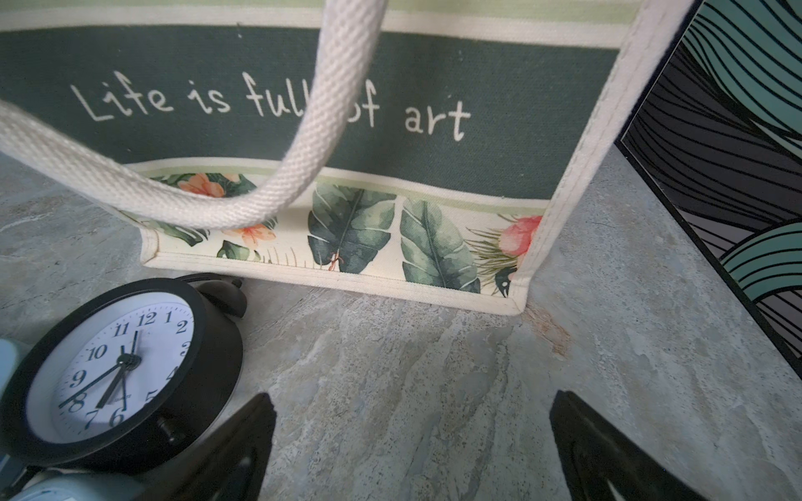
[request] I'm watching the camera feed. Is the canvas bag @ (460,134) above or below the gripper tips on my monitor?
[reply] In the image, the canvas bag @ (460,134) is above the gripper tips.
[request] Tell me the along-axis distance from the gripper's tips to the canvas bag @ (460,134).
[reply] Something like 2.6 inches.
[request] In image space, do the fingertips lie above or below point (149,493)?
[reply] In the image, the fingertips are above point (149,493).
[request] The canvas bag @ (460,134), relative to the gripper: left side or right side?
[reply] Easy: right.
